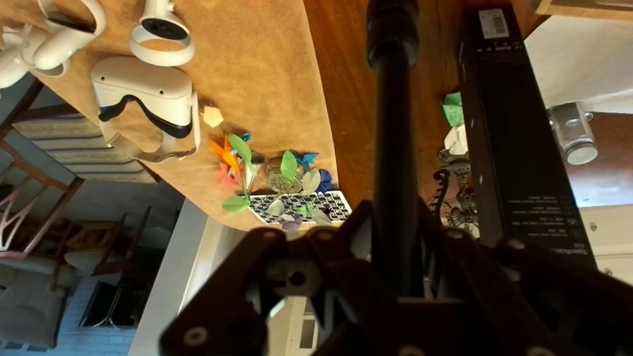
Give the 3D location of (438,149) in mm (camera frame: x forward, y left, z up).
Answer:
(765, -252, 63)

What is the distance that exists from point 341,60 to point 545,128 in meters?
0.336

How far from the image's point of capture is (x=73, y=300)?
3.378 m

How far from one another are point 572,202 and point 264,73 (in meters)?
0.498

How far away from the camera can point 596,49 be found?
53.9 cm

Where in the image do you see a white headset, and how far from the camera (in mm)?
(144,94), 597 mm

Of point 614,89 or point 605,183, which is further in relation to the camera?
point 605,183

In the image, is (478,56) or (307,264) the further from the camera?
(478,56)

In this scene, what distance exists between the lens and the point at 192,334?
0.081m

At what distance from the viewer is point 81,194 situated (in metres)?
2.653

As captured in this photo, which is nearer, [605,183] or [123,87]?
[123,87]

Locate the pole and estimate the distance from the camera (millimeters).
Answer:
(393, 124), 150 millimeters

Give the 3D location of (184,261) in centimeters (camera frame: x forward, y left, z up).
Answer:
(178.3, 66.1, -40.3)

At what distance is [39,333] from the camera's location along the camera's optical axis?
2983 millimetres

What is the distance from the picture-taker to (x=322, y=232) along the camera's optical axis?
127 millimetres

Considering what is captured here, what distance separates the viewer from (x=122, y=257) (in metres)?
2.645

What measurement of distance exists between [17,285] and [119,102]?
3.330 meters

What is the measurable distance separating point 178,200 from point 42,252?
1432mm

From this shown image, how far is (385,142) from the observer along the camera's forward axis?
148 mm
